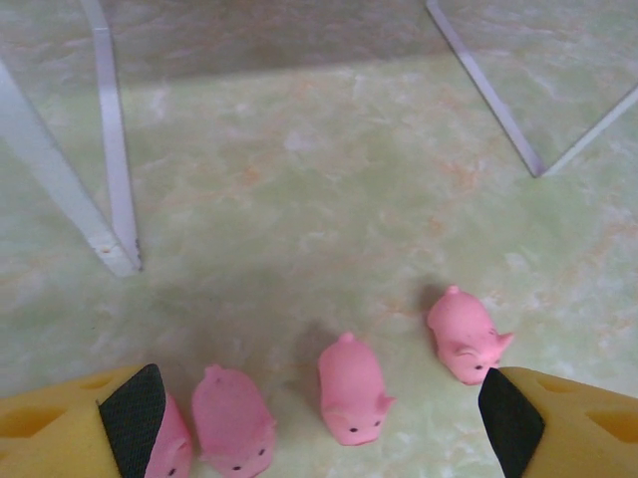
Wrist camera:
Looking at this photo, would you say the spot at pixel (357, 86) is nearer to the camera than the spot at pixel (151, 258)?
no
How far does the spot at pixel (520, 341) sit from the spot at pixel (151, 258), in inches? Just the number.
8.4
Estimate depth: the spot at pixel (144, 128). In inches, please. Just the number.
10.0
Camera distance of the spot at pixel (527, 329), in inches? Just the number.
9.0
